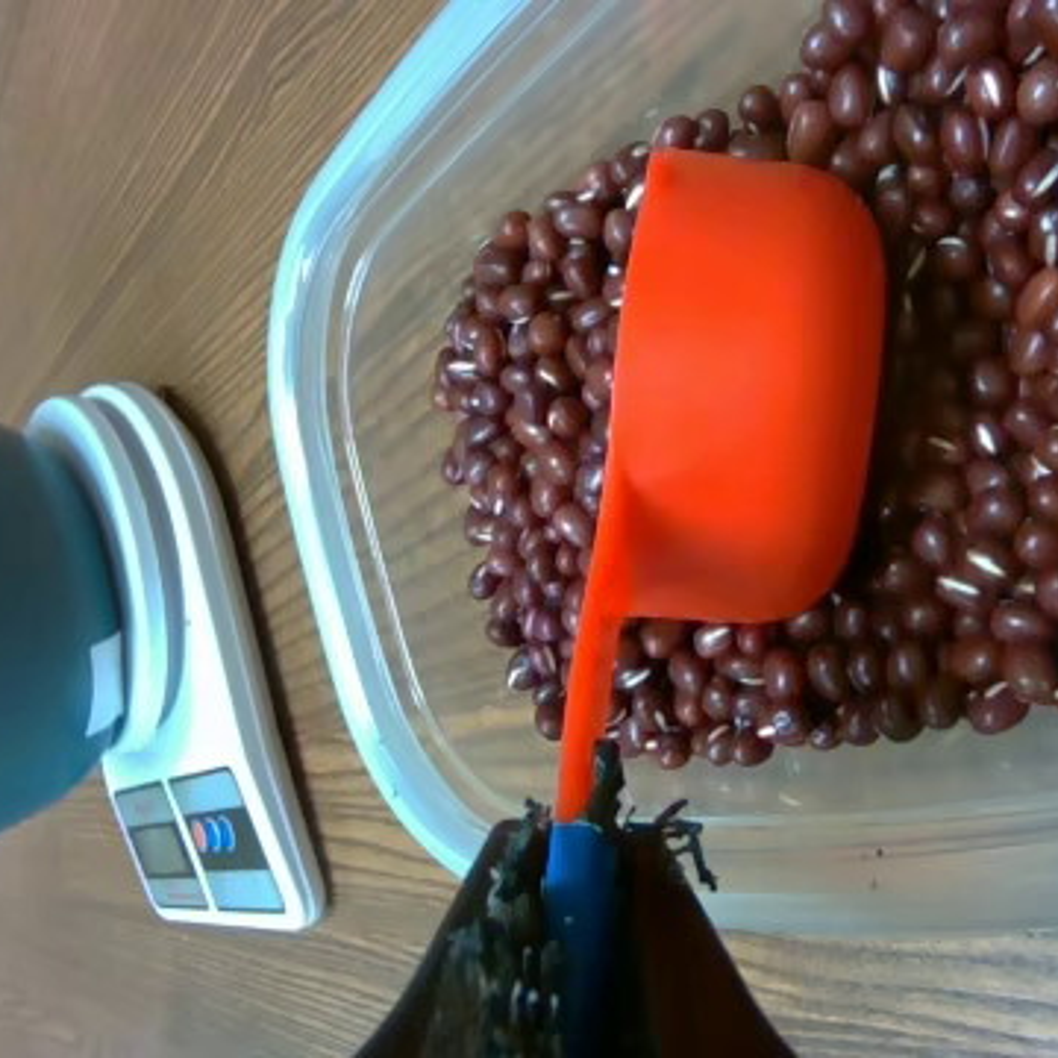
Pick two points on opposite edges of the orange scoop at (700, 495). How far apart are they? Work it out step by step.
Actual span ≈ 3.0 cm
Edge pixels: (603, 482), (856, 518)
Span in pixels = √((856 - 603)² + (518 - 482)²) = 256 px
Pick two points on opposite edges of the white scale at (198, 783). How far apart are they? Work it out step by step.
Actual span ≈ 21.2 cm
Edge pixels: (95, 386), (237, 923)
Span in pixels = √((237 - 95)² + (923 - 386)²) = 555 px
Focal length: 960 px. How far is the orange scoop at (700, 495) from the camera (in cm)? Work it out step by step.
Distance = focal length · actual span / span in pixels = 960 · 3.0 / 256 = 11.2 cm
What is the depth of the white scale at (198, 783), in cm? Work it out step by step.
Distance = focal length · actual span / span in pixels = 960 · 21.2 / 555 = 36.7 cm
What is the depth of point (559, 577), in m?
0.158
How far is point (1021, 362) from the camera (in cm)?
11.7
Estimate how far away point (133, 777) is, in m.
0.404
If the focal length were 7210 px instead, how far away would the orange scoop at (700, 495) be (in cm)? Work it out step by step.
Distance = focal length · actual span / span in pixels = 7210 · 3.0 / 256 = 84.5 cm
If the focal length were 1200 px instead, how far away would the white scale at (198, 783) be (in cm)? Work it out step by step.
Distance = focal length · actual span / span in pixels = 1200 · 21.2 / 555 = 45.8 cm
